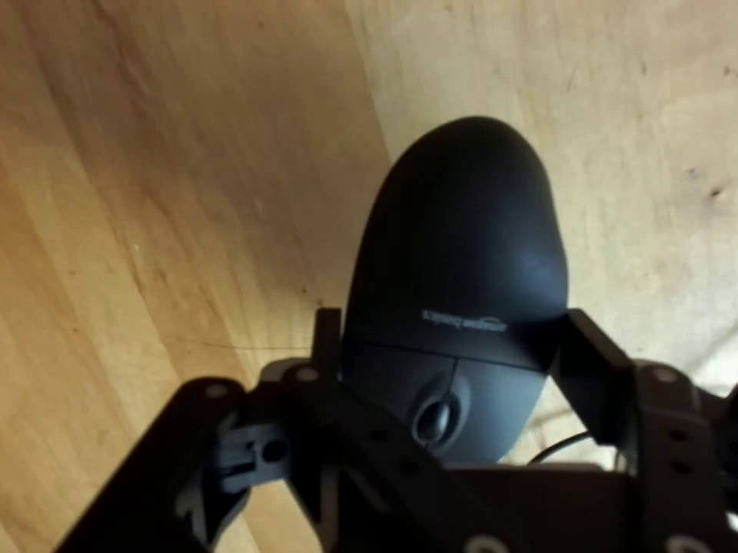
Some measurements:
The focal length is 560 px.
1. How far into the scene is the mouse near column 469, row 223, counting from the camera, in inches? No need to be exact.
6 inches
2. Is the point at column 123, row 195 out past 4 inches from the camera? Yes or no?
Yes
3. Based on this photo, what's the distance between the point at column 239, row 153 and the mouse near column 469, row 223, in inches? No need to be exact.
4 inches
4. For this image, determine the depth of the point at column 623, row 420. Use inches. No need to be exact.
5 inches
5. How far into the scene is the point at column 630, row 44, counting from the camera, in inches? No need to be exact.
7 inches
